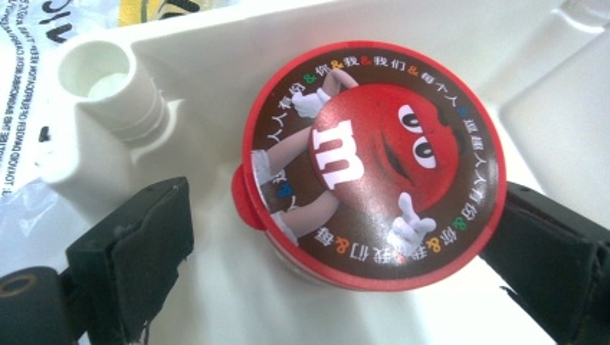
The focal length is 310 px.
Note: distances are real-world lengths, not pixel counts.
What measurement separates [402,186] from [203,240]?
9.5 cm

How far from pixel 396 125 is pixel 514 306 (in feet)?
0.388

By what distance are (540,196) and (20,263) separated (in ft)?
0.460

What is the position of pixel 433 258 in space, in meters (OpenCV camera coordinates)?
(0.028, 0.019, 0.067)

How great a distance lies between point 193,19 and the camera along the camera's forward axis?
3.02 inches

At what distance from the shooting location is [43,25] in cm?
15.4

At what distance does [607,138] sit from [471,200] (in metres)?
0.107

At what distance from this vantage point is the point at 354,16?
9.0cm

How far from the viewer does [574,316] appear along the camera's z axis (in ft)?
0.205

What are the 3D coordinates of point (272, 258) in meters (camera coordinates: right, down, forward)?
(-0.014, 0.037, 0.135)

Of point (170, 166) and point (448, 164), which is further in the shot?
point (170, 166)

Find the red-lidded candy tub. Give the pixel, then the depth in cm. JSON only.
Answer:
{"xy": [374, 168], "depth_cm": 7.1}

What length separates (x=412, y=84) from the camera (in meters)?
0.081

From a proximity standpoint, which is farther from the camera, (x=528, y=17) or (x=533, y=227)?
(x=528, y=17)

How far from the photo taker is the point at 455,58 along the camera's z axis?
12.8 cm

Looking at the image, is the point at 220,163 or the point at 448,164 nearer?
the point at 448,164

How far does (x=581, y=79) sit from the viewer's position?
0.131 meters

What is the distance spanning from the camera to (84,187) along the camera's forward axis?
67 mm
